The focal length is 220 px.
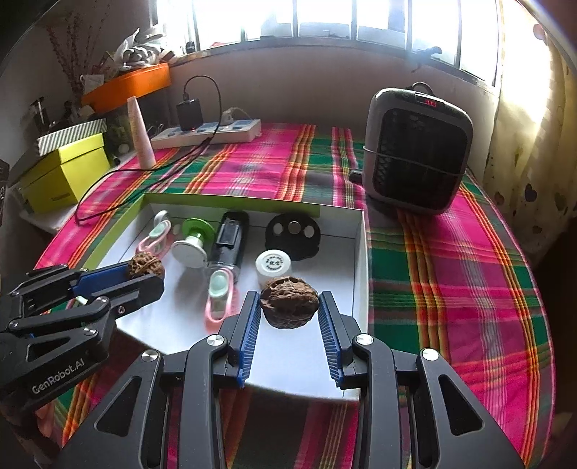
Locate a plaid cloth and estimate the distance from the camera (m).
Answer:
(450, 271), 0.173 m

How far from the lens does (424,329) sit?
139 millimetres

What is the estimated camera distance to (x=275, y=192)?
262mm

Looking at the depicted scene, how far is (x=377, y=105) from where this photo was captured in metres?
0.17

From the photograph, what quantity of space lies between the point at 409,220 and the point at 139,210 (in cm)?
30.9

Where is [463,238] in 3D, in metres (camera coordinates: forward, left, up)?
(0.202, -0.210, 0.004)

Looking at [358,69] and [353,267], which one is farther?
[358,69]

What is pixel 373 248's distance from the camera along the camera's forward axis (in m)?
0.20

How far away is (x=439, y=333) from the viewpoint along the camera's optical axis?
134 millimetres

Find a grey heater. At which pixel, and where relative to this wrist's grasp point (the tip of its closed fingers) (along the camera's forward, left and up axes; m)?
(415, 151), offset (0.051, -0.127, 0.126)

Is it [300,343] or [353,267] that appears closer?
[300,343]

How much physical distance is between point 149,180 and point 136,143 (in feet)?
0.29

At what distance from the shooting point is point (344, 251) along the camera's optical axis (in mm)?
193

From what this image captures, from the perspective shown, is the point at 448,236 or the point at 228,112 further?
the point at 228,112

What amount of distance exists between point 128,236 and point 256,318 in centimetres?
19.5

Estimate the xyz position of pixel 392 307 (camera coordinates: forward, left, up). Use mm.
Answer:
(155, -83, -52)

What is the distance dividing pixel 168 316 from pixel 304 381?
11.5 cm

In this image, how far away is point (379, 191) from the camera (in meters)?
0.23

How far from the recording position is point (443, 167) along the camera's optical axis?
17.5cm
